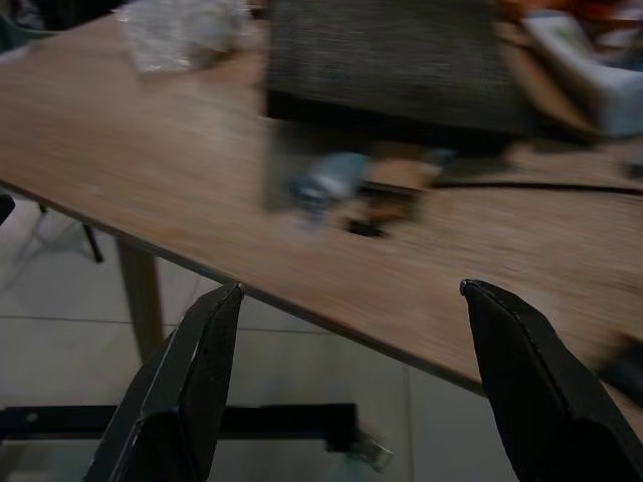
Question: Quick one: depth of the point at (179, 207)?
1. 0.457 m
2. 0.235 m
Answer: 2

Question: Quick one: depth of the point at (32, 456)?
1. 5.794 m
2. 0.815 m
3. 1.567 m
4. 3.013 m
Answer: 2

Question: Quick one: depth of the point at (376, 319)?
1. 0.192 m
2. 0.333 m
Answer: 1

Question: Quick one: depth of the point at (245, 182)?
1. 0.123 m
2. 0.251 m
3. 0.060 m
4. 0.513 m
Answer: 2

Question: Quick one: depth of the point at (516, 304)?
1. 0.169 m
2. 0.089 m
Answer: 2

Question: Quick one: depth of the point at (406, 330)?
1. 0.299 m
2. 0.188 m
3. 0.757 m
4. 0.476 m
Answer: 2

